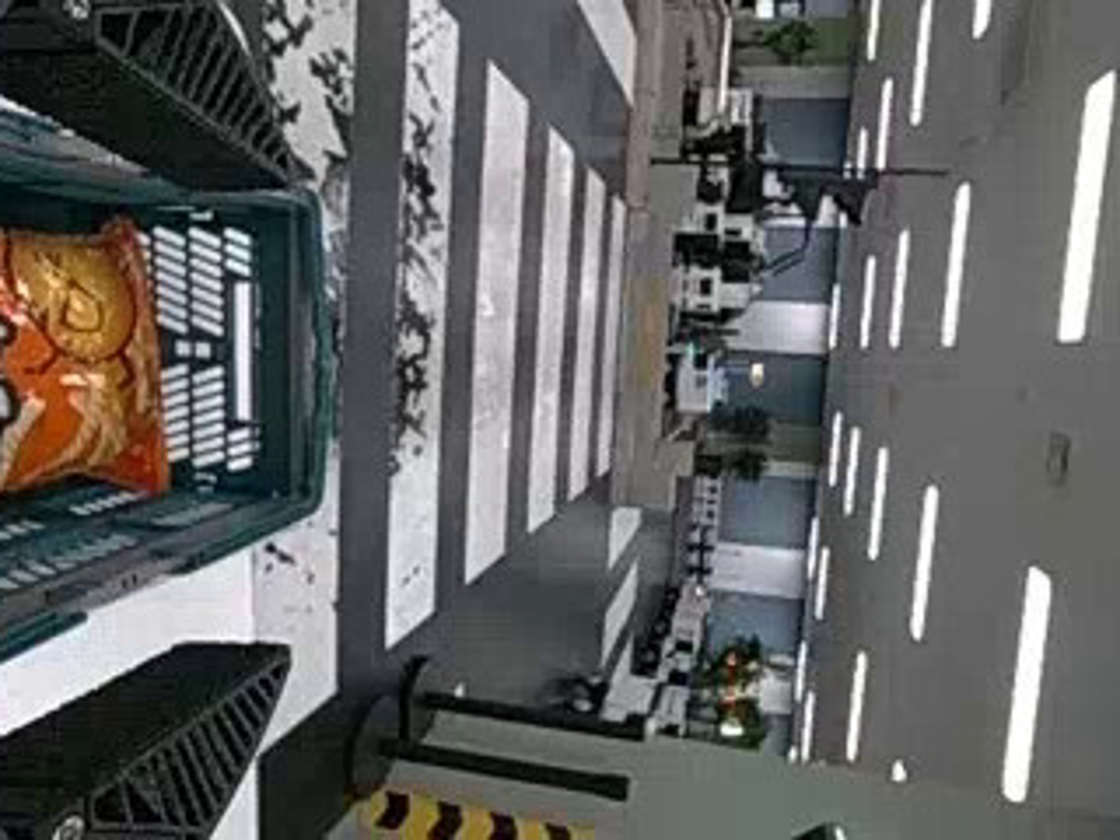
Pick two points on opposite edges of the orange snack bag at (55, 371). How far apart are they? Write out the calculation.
Physical span ≈ 13.0 cm
Edge pixels: (52, 237), (58, 478)
Span in pixels = √((58 − 52)² + (478 − 237)²) = 241 px
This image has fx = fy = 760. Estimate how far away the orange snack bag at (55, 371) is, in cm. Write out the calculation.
Distance = focal length × physical span / span in pixels = 760 × 13.0 / 241 = 41.0 cm
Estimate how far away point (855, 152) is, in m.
12.49
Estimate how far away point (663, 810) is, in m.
2.67
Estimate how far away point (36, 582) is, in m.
0.33
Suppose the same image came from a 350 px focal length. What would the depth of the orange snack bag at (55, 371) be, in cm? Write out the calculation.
Distance = focal length × physical span / span in pixels = 350 × 13.0 / 241 = 18.9 cm
